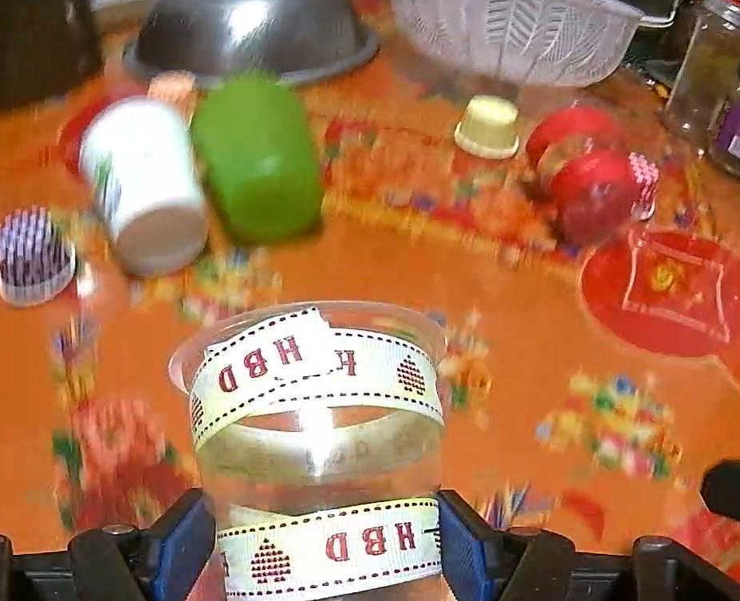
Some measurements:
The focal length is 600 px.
The red cup at 588,173 and the white cup at 149,185 sit about 0.253 metres from each other.
The distance from the camera to the upturned steel bowl at 249,25 is 0.481 metres.
The camera's distance to the white cup at 149,185 is greater than its distance to the surface at 52,531 by 0.076 metres.
